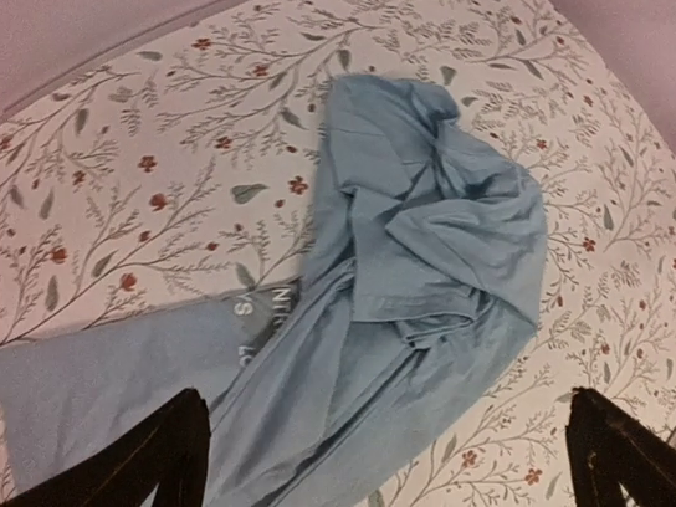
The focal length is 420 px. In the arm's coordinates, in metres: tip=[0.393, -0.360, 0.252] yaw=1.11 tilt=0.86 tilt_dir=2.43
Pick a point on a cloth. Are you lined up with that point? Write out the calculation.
Cloth: pixel (416, 311)
Spot straight below the gripper: (307, 382)
Error right in the image ≈ 0.083 m
Error up in the image ≈ 0.057 m
Image right, in the arm's axes = (cos(yaw), sin(yaw)) = (cos(1.11), sin(1.11)) = (0.445, 0.896)
Image up, in the arm's axes = (-sin(yaw), cos(yaw)) = (-0.896, 0.445)
Move = error right * image right + error up * image up = 0.083 * (0.445, 0.896) + 0.057 * (-0.896, 0.445) = (-0.014, 0.100) m
Target = tip + move = (0.393, -0.360) + (-0.014, 0.100) = (0.379, -0.260) m
Distance to move = sqrt((-0.014)^2 + 0.100^2) = 0.101 m
Lined up (within 0.02 m)? 0.101 >= 0.02, so no
